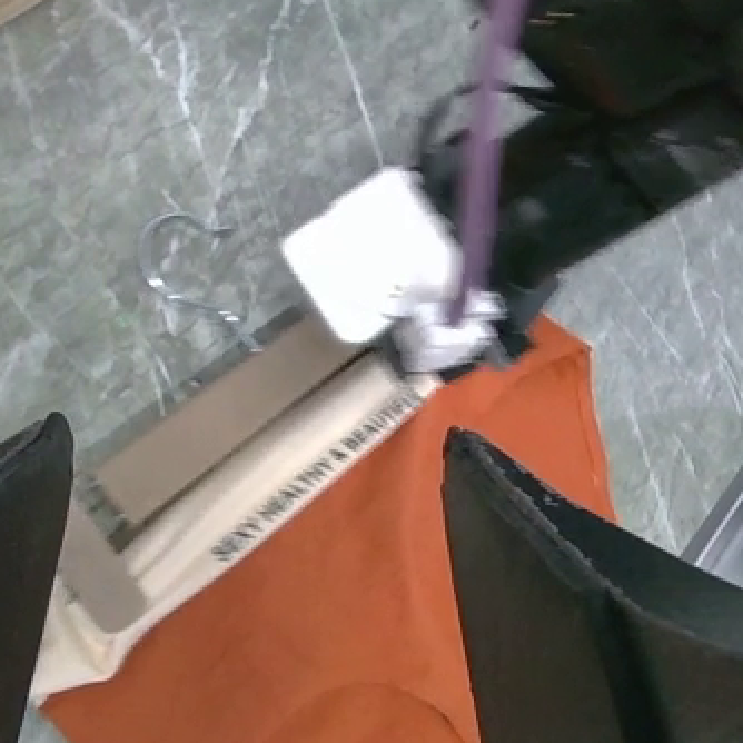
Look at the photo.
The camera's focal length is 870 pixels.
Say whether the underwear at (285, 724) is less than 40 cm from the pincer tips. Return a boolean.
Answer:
true
